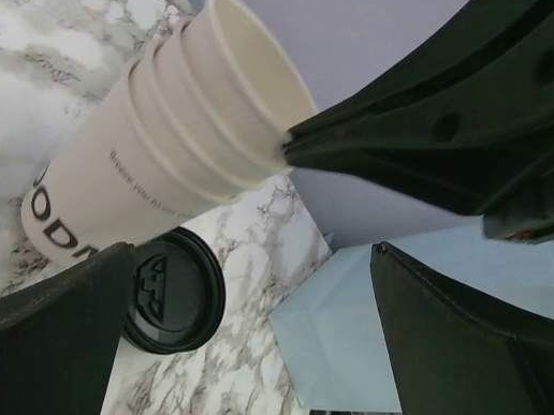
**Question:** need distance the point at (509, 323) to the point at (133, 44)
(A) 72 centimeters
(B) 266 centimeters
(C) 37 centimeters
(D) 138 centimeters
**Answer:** (C) 37 centimeters

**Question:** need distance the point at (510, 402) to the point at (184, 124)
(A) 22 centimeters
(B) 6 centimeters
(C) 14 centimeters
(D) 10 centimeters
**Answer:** (C) 14 centimeters

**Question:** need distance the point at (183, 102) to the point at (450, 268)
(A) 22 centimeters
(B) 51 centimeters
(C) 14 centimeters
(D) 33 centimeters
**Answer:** (D) 33 centimeters

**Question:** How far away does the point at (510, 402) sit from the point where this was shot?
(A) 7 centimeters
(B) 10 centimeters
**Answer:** (A) 7 centimeters

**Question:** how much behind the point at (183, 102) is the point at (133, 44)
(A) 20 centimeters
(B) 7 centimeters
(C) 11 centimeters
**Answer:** (A) 20 centimeters

